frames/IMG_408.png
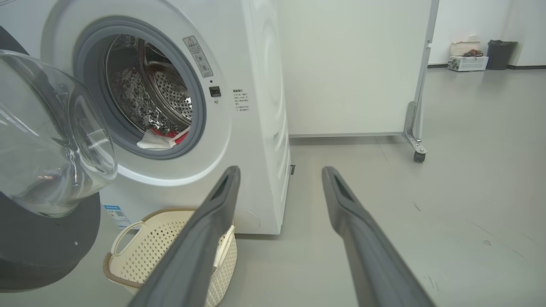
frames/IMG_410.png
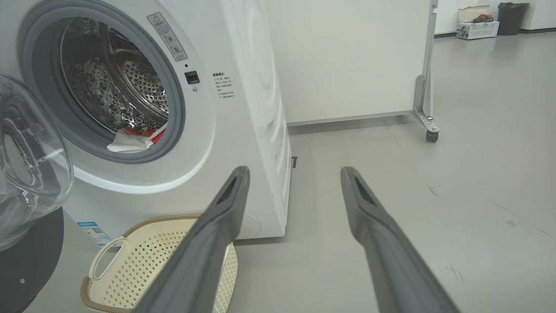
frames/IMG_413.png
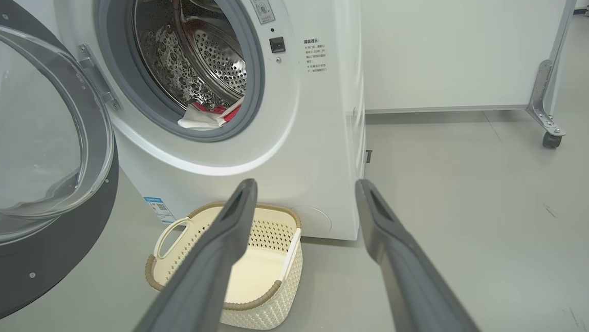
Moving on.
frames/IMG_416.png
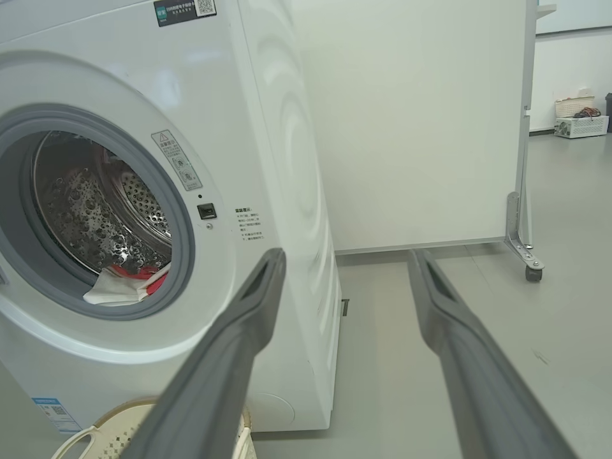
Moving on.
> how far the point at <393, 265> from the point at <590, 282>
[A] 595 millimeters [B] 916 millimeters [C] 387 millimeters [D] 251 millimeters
A
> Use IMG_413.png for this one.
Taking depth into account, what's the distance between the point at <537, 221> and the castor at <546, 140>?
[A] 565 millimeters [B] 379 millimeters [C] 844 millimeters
B
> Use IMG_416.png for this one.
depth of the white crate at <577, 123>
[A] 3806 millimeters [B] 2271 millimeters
B
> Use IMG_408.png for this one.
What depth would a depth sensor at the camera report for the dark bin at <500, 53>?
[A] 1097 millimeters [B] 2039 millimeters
B
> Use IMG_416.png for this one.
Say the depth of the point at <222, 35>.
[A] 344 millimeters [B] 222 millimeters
A
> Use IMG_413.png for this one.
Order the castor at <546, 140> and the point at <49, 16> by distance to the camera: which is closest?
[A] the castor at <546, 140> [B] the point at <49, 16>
B
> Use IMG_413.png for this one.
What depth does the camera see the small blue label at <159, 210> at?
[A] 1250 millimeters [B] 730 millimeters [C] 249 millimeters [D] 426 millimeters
B
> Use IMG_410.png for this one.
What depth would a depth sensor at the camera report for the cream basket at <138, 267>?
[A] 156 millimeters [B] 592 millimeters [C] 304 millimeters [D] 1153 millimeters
B
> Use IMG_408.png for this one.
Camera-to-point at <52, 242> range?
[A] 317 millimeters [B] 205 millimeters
A
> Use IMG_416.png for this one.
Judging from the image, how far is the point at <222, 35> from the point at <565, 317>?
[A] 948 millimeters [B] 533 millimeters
A
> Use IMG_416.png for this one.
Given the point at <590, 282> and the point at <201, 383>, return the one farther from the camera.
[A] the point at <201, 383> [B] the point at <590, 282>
B
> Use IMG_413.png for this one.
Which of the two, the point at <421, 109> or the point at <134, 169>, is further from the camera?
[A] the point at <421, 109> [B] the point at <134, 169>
A
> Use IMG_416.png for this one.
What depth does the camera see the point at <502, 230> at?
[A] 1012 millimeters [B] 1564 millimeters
A
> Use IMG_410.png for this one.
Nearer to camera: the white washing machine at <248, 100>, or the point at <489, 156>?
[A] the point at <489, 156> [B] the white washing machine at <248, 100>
B
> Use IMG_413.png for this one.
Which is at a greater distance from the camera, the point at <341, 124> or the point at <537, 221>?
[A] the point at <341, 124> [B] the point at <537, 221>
B
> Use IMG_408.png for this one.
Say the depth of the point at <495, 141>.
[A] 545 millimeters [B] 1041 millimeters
B
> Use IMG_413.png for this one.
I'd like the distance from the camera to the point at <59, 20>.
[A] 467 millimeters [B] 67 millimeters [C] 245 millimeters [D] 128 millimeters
A
